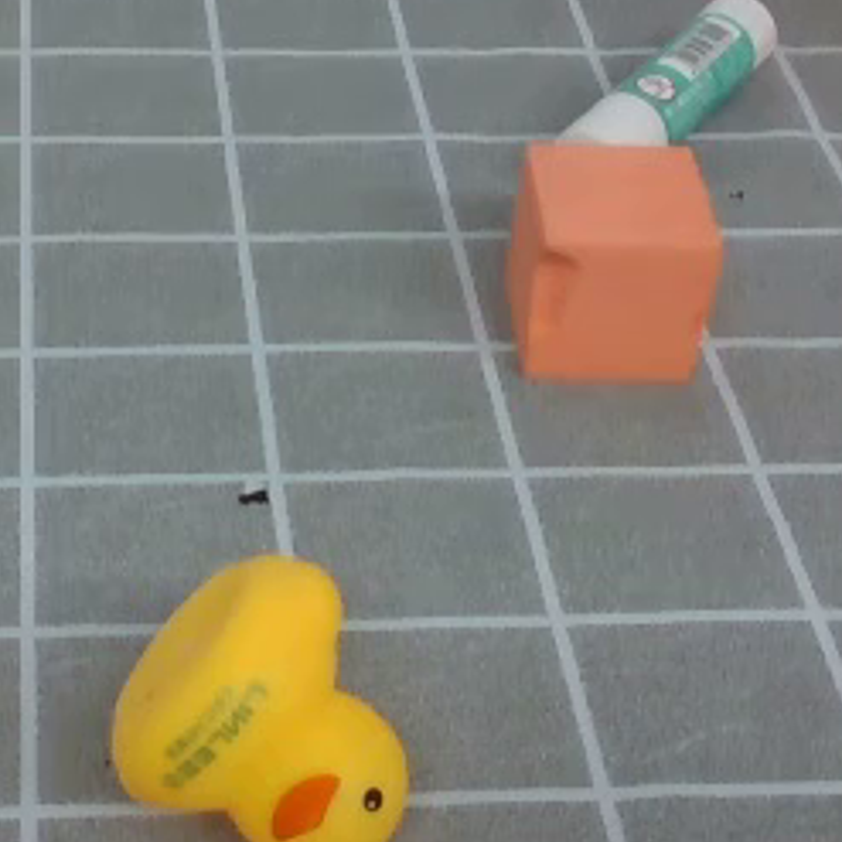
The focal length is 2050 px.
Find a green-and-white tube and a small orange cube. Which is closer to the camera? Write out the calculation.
Green-and-white tube: pixel (703, 66), depth: about 51.3 cm
Small orange cube: pixel (615, 271), depth: about 42.4 cm
Depths: 42.4 < 51.3
Closer: small orange cube
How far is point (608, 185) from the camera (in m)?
0.43
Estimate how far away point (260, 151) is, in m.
0.50
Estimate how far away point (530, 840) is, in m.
0.35
